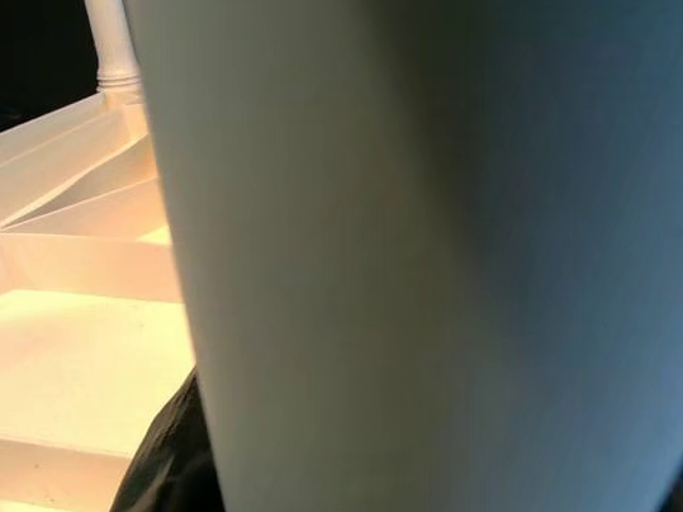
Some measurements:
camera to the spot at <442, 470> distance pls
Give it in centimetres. Around 6.1 centimetres
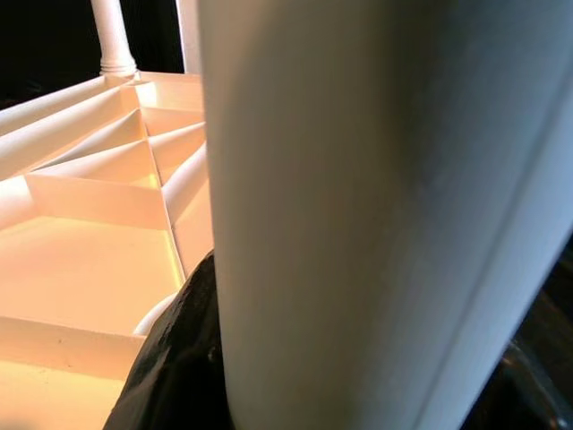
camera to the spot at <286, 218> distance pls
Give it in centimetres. Around 4.4 centimetres
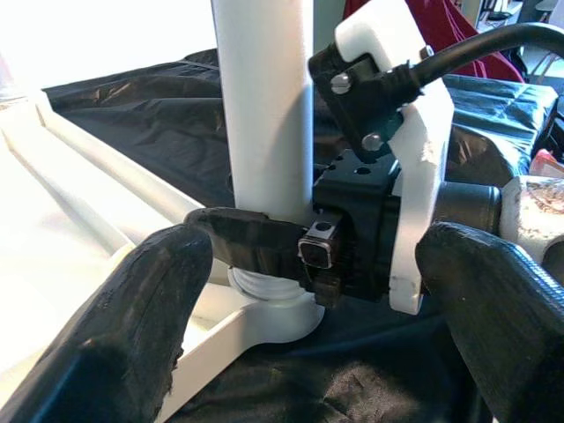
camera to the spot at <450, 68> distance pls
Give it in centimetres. Around 9.2 centimetres
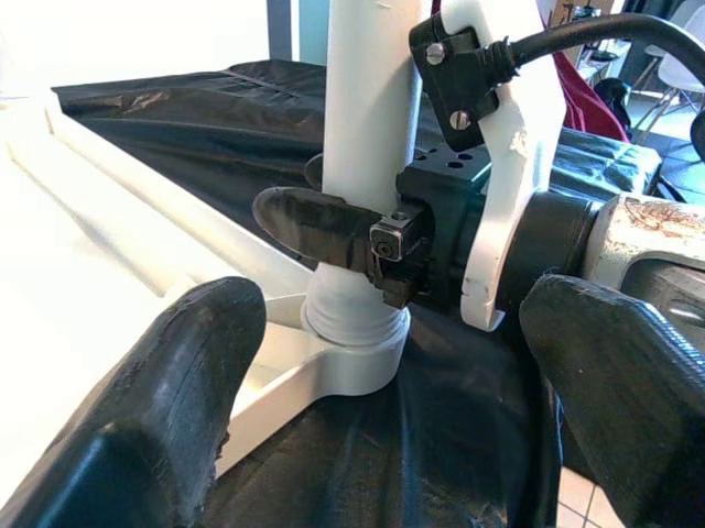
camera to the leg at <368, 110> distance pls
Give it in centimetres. Around 15.0 centimetres
